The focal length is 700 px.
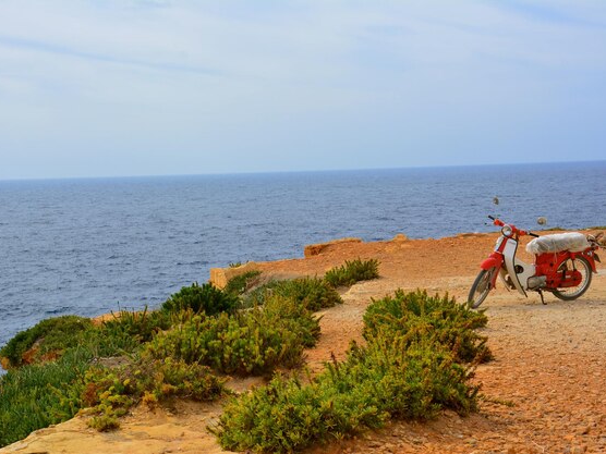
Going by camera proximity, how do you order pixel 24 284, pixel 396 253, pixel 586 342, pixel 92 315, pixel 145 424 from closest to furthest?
pixel 145 424, pixel 586 342, pixel 396 253, pixel 92 315, pixel 24 284

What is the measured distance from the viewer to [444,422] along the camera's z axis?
19.1 ft

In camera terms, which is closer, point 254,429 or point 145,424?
point 254,429

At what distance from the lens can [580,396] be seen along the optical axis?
21.3 ft

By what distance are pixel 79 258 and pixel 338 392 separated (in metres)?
48.5

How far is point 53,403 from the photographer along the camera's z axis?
691 centimetres

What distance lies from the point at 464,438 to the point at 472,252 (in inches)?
627

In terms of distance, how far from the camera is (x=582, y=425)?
574 centimetres

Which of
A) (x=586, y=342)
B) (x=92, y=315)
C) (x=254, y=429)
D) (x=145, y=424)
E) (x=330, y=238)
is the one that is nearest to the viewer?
(x=254, y=429)

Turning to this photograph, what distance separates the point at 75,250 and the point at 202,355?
51.0 meters

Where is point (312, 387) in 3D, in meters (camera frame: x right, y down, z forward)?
(0.08, 1.34, 5.84)

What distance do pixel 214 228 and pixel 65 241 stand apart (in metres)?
14.6

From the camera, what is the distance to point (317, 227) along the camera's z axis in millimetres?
67260

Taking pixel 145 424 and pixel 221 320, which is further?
pixel 221 320

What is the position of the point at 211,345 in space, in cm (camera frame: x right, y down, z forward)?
(-105, 137, 803)

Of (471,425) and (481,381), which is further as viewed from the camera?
(481,381)

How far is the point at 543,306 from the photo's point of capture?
454 inches

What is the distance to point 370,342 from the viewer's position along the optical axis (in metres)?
8.05

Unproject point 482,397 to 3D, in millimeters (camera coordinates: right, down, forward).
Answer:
(1645, 1571, 6424)

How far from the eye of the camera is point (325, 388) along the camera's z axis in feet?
19.4

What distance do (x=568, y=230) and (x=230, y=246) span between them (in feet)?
103

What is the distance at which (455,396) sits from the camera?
5977mm

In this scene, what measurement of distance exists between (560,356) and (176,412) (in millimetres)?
4394
